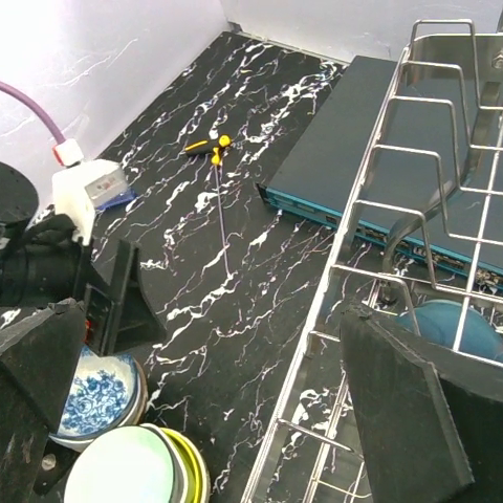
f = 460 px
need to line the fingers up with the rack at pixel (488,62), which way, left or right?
right
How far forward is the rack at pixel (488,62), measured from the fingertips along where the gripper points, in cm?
15.0 cm
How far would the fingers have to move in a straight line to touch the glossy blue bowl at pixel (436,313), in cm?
31.7 cm
